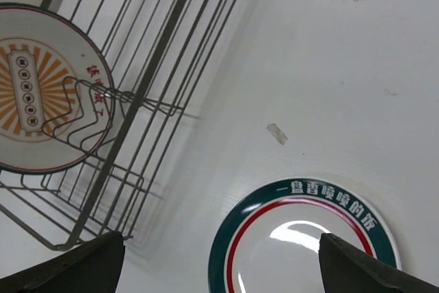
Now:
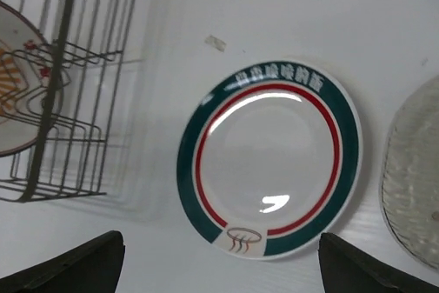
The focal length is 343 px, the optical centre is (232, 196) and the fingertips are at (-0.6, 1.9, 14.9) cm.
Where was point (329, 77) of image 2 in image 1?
[382, 224]
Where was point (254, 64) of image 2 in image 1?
[312, 179]
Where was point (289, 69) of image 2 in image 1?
[346, 198]
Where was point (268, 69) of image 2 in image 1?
[325, 188]
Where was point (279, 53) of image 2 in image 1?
[338, 171]
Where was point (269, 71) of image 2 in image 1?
[325, 191]
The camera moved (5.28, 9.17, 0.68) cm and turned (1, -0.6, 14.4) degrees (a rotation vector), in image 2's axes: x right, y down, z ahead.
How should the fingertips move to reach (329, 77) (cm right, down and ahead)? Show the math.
In image 1: (382, 224)
Lens distortion: small
With the camera's turn undone = (382, 224) rotated by (-1, 0.6, -14.4) degrees = (389, 191)
Disparity in y = 191 - 77 = 114 px
Pixels from centre = 191 - 196 = -5 px
Depth = (focal length * move down - pixels from centre * move ahead) / disparity = (343 * 9.17 - (-5) * 0.68) / 114 = (3145.31 - (-3.4)) / 114 = 3148.71 / 114 = 27.6 cm
Right of the camera = (x - centre x) * depth / focal length = (329 - 232) * 27.6 / 343 = 7.8 cm
Down from the camera = (y - centre y) * depth / focal length = (77 - 196) * 27.6 / 343 = -9.6 cm
From the fingertips = (right, down, depth) - fingertips = (7.8, -9.6, 27.6) - (-0.6, 1.9, 14.9) = (8.4, -11.5, 12.7) cm
Is that point where the fingertips would close? no
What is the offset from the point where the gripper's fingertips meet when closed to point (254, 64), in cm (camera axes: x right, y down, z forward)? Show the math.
In image 1: (312, 179)
Lens distortion: small
With the camera's turn undone = (312, 179) rotated by (-1, 0.6, -14.4) degrees = (310, 165)
Disparity in y = 165 - 64 = 101 px
Pixels from centre = 165 - 196 = -31 px
Depth = (focal length * move down - pixels from centre * move ahead) / disparity = (343 * 9.17 - (-31) * 0.68) / 101 = (3145.31 - (-21.08)) / 101 = 3166.39 / 101 = 31.4 cm
Right of the camera = (x - centre x) * depth / focal length = (254 - 232) * 31.4 / 343 = 2.0 cm
Down from the camera = (y - centre y) * depth / focal length = (64 - 196) * 31.4 / 343 = -12.1 cm
From the fingertips = (right, down, depth) - fingertips = (2.0, -12.1, 31.4) - (-0.6, 1.9, 14.9) = (2.6, -14.0, 16.5) cm
Is that point where the fingertips would close? no
